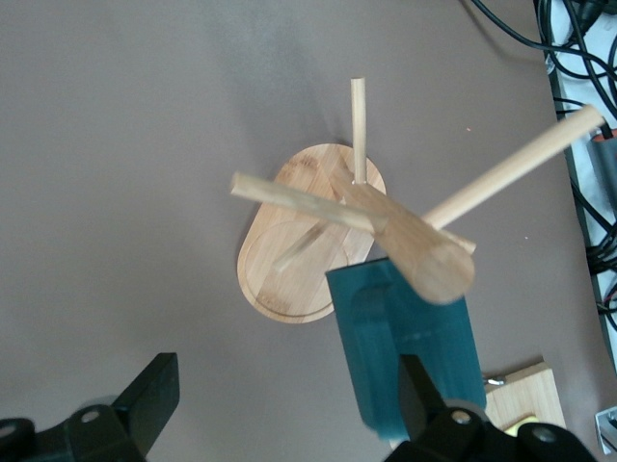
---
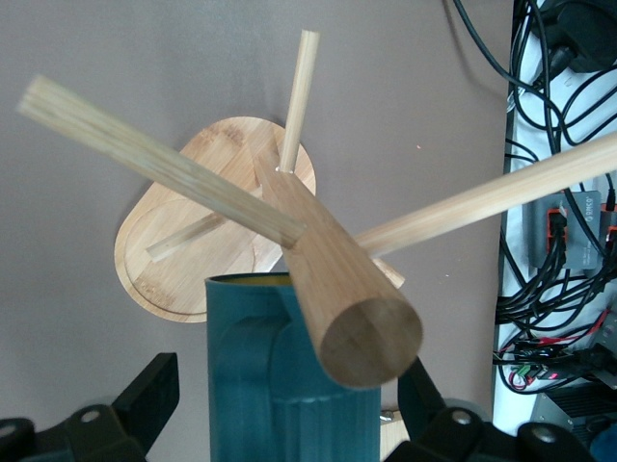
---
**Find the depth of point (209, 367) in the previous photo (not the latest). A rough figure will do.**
roughly 19 inches

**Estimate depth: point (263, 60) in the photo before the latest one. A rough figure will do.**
roughly 15 inches

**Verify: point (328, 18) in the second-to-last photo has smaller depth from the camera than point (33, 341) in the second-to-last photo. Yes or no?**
yes

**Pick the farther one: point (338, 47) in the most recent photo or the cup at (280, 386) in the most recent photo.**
point (338, 47) in the most recent photo

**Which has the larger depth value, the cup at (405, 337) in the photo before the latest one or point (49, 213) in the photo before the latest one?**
point (49, 213) in the photo before the latest one

